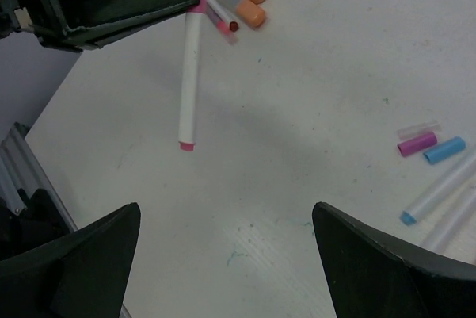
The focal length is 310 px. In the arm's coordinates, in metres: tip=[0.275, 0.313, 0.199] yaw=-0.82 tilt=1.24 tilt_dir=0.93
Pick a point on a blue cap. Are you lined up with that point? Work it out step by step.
Blue cap: at (450, 147)
Where the gripper would land if lowered straight down: (315, 229)
Offset right in the image ≈ 0.122 m
Offset up in the image ≈ 0.062 m
Image right, in the arm's axes = (cos(yaw), sin(yaw)) = (cos(-0.82), sin(-0.82)) = (0.682, -0.731)
Image up, in the arm's axes = (-sin(yaw), cos(yaw)) = (0.731, 0.682)
Move = offset right * image right + offset up * image up = 0.122 * (0.682, -0.731) + 0.062 * (0.731, 0.682) = (0.129, -0.047) m
New position = tip + move = (0.275, 0.313) + (0.129, -0.047) = (0.404, 0.266) m
Length of the move = sqrt(0.129^2 + (-0.047)^2) = 0.137 m
Lined up (within 0.02 m)? 0.137 >= 0.02, so no
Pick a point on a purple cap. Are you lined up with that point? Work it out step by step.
Purple cap: at (427, 139)
Where the gripper would land if lowered straight down: (315, 229)
Offset right in the image ≈ 0.107 m
Offset up in the image ≈ 0.072 m
Image right, in the arm's axes = (cos(yaw), sin(yaw)) = (cos(-0.82), sin(-0.82)) = (0.682, -0.731)
Image up, in the arm's axes = (-sin(yaw), cos(yaw)) = (0.731, 0.682)
Move = offset right * image right + offset up * image up = 0.107 * (0.682, -0.731) + 0.072 * (0.731, 0.682) = (0.126, -0.029) m
New position = tip + move = (0.275, 0.313) + (0.126, -0.029) = (0.401, 0.284) m
Length of the move = sqrt(0.126^2 + (-0.029)^2) = 0.129 m
Lined up (within 0.02 m)? 0.129 >= 0.02, so no
